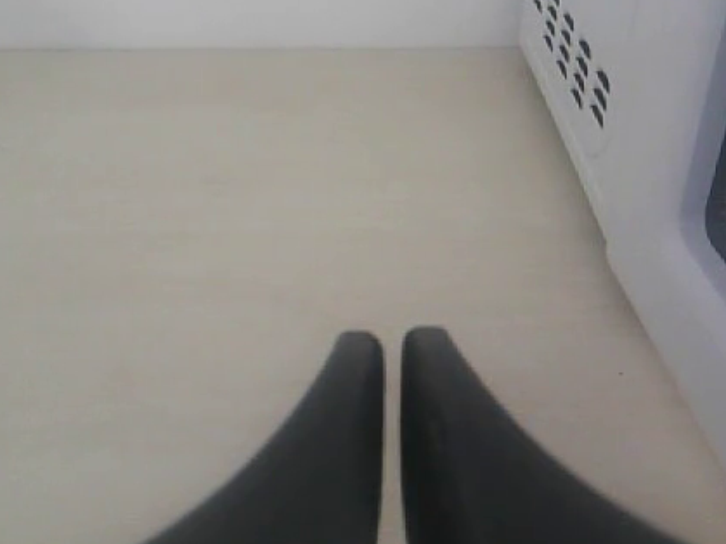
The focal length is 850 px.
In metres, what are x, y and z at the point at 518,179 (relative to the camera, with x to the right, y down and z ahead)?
(0.089, -0.053, 0.482)

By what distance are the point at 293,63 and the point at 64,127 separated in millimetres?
170

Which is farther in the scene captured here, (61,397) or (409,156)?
(409,156)

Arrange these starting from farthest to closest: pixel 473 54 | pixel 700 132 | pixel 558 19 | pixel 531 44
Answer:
pixel 473 54 → pixel 531 44 → pixel 558 19 → pixel 700 132

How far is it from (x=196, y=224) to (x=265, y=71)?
19.7 centimetres

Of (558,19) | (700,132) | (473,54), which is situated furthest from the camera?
(473,54)

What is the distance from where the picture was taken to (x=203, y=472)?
12.83 inches

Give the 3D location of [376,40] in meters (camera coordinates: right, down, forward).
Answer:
(0.010, -0.176, 0.638)

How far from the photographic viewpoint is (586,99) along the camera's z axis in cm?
43.7

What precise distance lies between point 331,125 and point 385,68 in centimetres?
9.5

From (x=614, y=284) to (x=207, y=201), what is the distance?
0.221 metres

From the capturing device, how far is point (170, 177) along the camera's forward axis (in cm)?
49.5

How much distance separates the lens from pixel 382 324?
0.387 m

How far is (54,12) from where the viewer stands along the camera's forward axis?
62.4cm

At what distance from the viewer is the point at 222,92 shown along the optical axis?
0.586 metres

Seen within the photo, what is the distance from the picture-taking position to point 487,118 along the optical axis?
0.544 metres

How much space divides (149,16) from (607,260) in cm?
39.5

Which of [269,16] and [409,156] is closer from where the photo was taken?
[409,156]

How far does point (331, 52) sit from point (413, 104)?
10.8 centimetres

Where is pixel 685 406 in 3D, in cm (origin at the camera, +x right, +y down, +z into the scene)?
(12.6, 5.2, 33.8)

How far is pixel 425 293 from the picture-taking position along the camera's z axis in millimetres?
402

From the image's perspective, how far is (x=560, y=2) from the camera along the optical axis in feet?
1.614
